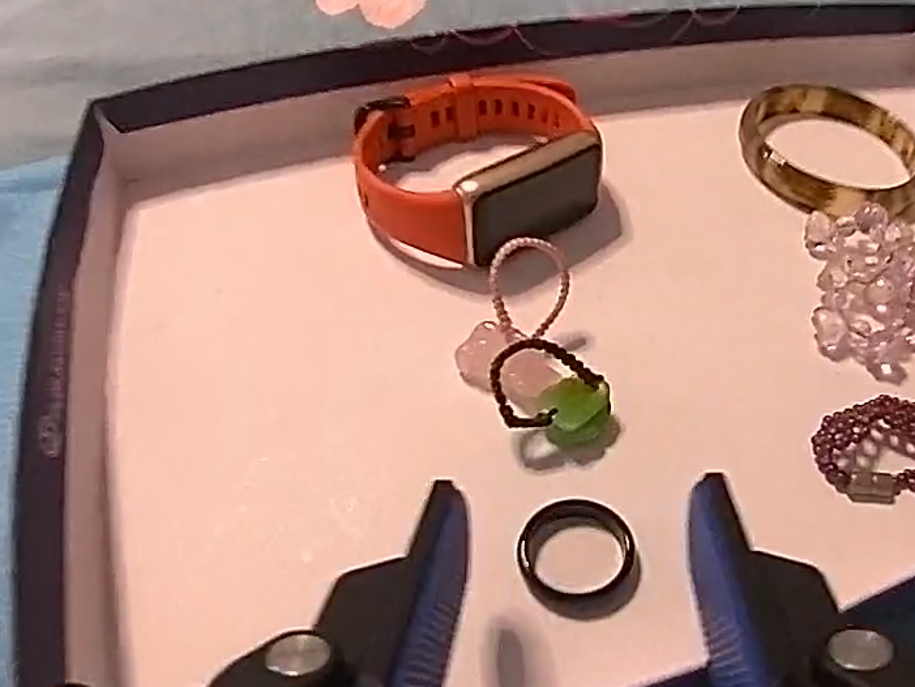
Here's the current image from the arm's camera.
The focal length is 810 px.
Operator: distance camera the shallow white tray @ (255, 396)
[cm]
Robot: Around 16.9 cm.
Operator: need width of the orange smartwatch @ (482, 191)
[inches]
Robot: That'd be about 2.5 in.
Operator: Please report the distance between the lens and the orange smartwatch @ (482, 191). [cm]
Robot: 18.4 cm.
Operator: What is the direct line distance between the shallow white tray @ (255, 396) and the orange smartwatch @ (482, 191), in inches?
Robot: Just about 2.8 in.
